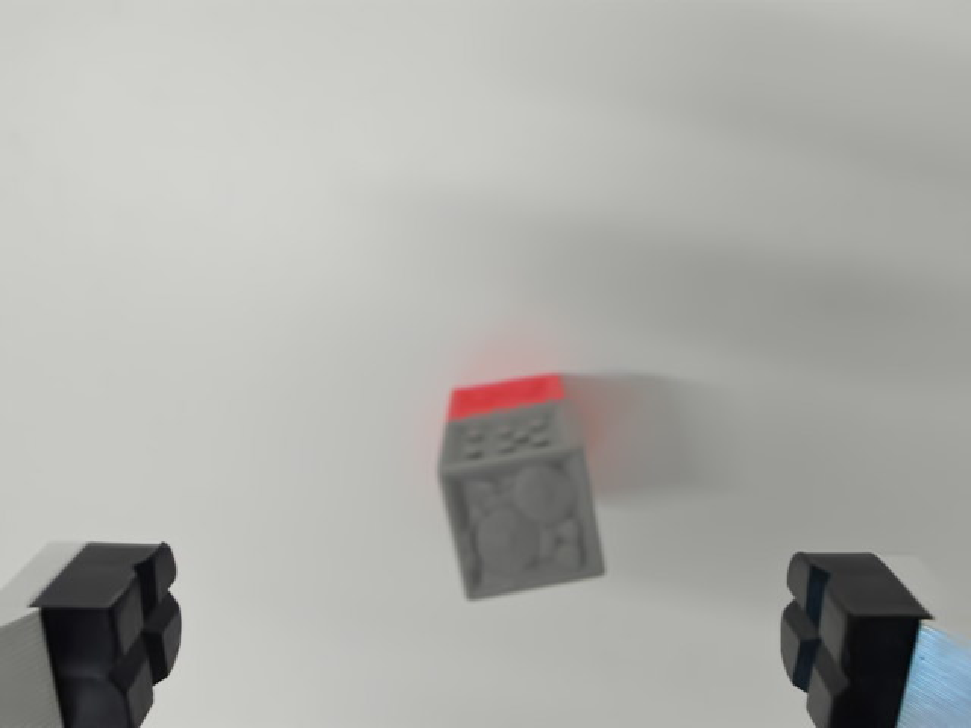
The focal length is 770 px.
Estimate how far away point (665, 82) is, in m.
0.34
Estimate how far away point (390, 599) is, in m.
0.40
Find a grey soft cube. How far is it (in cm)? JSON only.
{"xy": [513, 463], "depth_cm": 27.3}
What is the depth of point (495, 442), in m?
0.30
